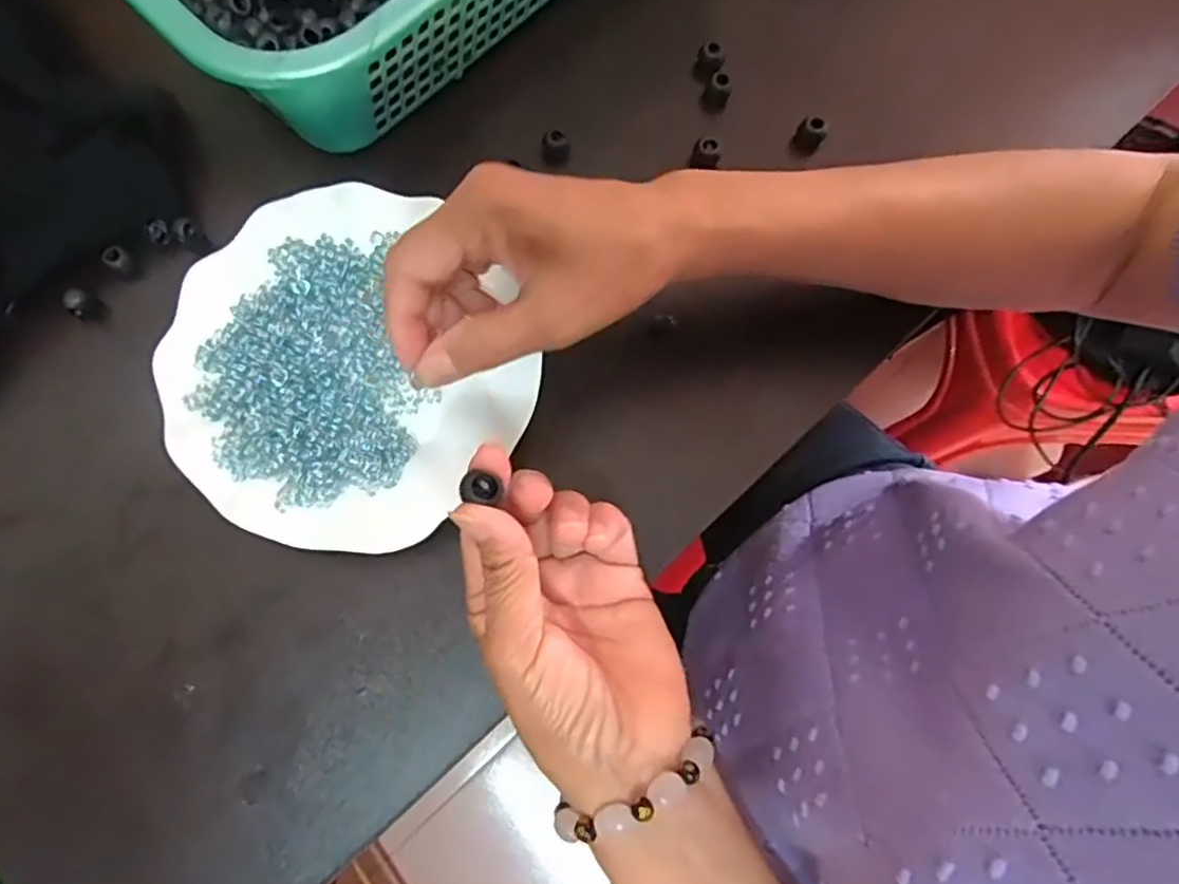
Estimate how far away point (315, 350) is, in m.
0.330
